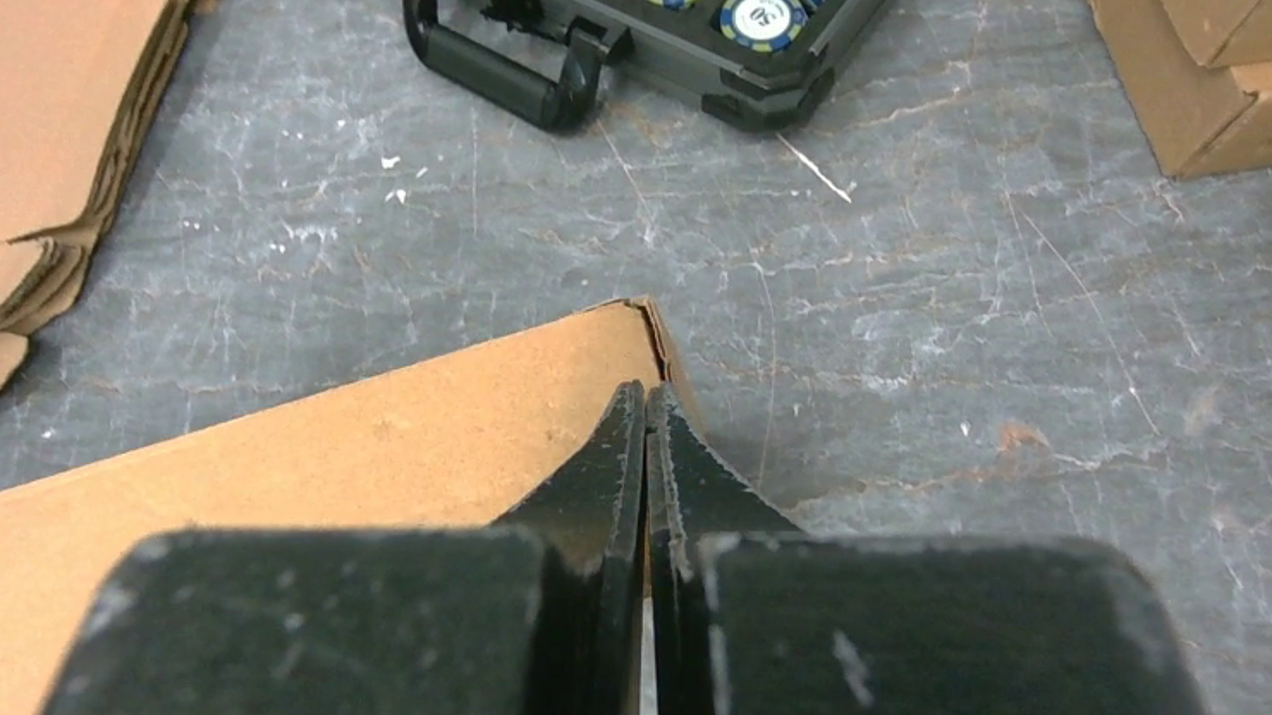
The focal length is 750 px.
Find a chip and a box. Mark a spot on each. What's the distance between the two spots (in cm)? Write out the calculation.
Chip: at (762, 14), depth ≈ 35.5 cm
Box: at (428, 444), depth ≈ 16.7 cm
Gap in the image plane ≈ 20.1 cm
Depth gap = 35.5 − 16.7 = 18.8 cm
Straight-line distance = √(gap in the image plane² + depth gap²) = √(20.1² + 18.8²) = 27.5 cm
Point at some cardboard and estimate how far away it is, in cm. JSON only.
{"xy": [1262, 114], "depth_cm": 30.0}
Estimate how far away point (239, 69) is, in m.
0.466
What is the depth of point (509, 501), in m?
0.161
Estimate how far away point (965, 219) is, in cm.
35.8
